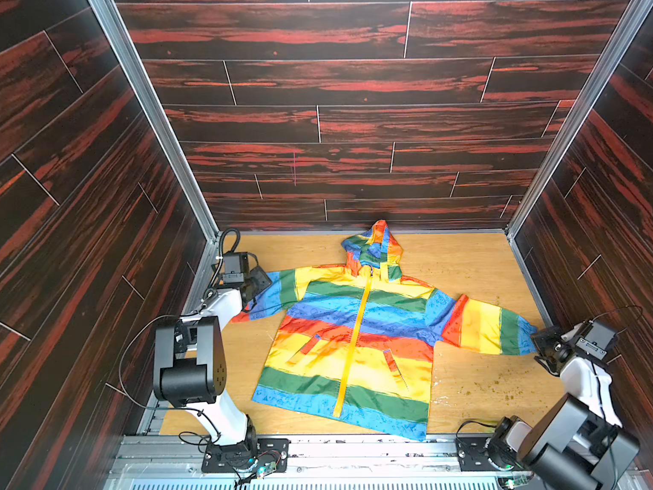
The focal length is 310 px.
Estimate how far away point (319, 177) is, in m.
1.056
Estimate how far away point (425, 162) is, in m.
1.002
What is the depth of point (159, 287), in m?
0.929
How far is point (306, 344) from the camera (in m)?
0.931
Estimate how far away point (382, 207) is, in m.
1.149
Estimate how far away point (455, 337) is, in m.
0.944
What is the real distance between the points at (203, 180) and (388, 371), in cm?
86.9
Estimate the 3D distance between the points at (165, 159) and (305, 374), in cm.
77.9
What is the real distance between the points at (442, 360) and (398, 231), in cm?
53.3
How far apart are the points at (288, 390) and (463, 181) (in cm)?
86.4
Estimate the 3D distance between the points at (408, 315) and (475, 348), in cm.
22.2
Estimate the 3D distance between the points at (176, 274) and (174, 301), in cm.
8.9
